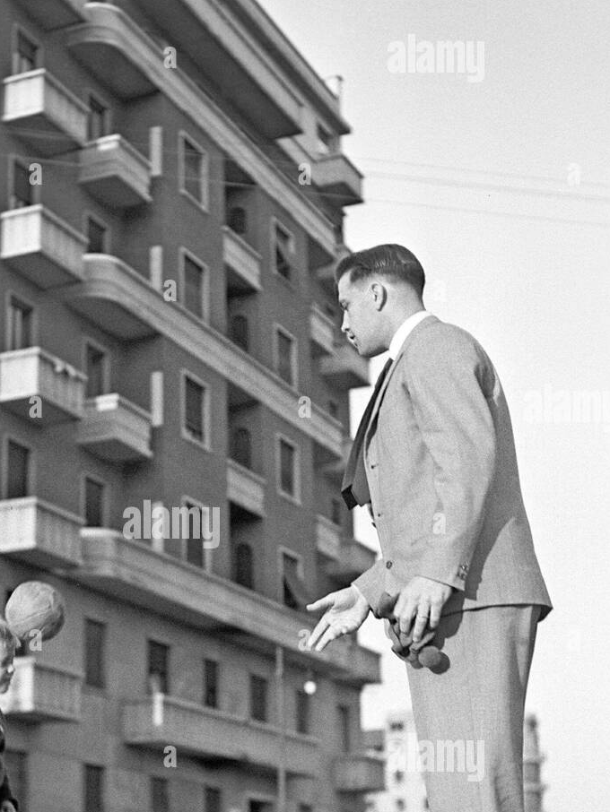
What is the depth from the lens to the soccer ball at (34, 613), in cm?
546.9
